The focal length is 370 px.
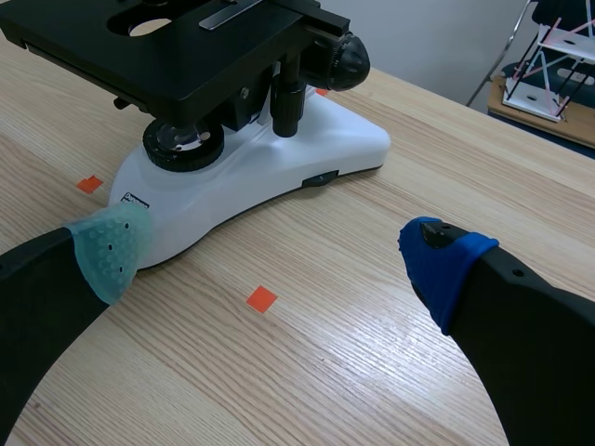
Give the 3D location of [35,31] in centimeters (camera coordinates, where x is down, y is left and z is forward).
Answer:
(-10.0, 14.1, 18.9)

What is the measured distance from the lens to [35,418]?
0.24 meters

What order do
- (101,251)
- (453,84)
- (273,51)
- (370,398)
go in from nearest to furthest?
(101,251) < (273,51) < (370,398) < (453,84)

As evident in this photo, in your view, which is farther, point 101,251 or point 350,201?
point 350,201

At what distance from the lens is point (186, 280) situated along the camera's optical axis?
0.32 metres

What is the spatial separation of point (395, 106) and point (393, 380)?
1.142 ft

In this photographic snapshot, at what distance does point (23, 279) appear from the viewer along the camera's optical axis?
80 mm

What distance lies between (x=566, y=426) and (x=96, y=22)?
25.7cm

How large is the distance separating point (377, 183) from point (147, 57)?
0.28m

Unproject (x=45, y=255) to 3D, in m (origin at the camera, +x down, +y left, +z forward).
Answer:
(0.008, 0.061, 0.085)

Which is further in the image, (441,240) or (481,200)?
(481,200)

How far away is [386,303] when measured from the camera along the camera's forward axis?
32.0 cm

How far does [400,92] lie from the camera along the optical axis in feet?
1.66

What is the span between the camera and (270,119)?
1.093 ft

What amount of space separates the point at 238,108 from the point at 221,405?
8.64 inches

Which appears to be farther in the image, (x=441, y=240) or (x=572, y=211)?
(x=572, y=211)

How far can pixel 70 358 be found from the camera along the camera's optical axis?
269 mm

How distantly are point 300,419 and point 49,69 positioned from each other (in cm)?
51.2

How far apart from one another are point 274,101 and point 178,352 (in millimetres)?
213

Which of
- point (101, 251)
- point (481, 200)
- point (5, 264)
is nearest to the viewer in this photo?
point (5, 264)

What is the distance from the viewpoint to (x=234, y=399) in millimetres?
265

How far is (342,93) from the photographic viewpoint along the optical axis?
0.49 meters

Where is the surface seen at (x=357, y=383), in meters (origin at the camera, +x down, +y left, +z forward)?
(0.125, -0.042, 0.279)
